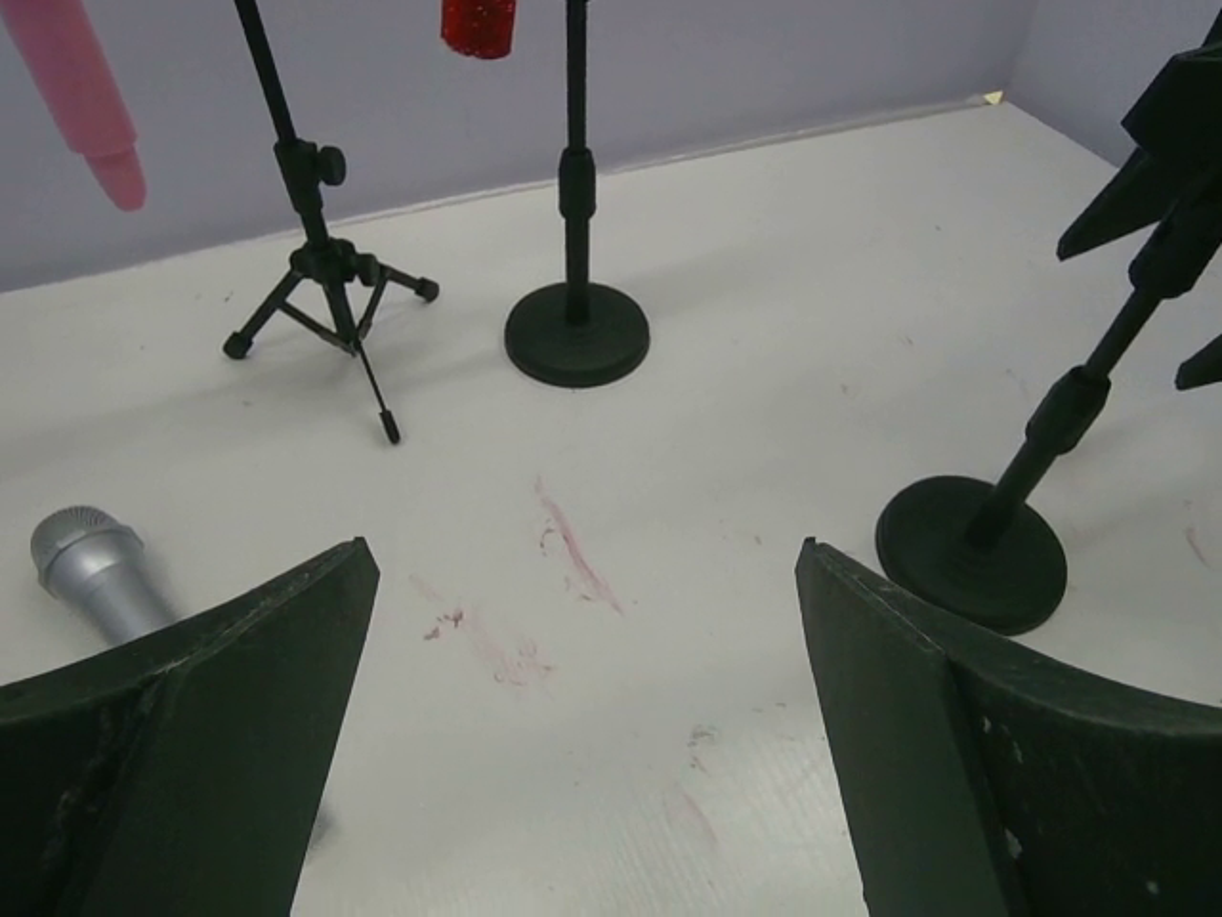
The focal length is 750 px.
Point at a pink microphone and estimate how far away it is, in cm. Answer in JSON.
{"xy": [52, 29], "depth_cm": 32.7}
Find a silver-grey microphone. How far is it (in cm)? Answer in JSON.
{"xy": [90, 564], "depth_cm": 38.8}
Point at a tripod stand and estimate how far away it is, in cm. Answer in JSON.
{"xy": [329, 258], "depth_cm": 47.6}
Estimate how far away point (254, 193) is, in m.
0.634
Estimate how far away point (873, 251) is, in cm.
66.7
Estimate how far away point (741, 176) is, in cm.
74.6
